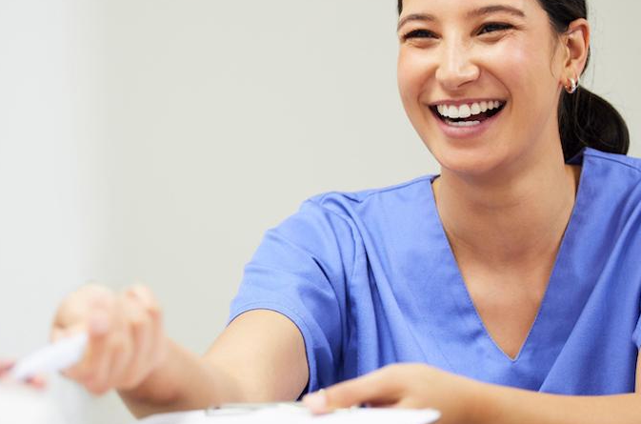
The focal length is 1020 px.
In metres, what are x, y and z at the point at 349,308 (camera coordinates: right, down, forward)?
(0.03, 0.11, 1.19)

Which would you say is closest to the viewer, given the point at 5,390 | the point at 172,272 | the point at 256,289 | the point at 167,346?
the point at 5,390

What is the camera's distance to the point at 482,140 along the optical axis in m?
1.16

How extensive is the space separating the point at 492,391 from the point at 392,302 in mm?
366

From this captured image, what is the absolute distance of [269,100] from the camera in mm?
1874

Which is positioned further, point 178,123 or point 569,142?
point 178,123

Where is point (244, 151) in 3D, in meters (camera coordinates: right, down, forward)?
(-0.14, -0.11, 1.86)

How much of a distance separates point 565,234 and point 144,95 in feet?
2.91

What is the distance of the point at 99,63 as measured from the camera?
1783mm

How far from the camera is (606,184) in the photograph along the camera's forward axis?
1.22 metres

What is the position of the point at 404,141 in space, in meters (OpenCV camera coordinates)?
(0.16, -0.13, 1.96)

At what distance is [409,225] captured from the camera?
4.04 feet

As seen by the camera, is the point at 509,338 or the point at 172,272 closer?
the point at 509,338

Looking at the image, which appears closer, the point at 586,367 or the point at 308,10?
the point at 586,367

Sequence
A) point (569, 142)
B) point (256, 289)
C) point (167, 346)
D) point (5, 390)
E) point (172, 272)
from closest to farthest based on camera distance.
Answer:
point (5, 390) < point (167, 346) < point (256, 289) < point (569, 142) < point (172, 272)

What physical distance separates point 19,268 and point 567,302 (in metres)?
0.99

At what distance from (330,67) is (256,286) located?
889mm

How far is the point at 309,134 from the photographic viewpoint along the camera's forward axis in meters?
1.90

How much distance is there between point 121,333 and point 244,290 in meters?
0.35

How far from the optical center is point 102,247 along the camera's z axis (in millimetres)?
1768

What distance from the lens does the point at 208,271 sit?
184cm

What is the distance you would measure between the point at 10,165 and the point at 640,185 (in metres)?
1.06

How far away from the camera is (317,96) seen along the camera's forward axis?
1899 mm
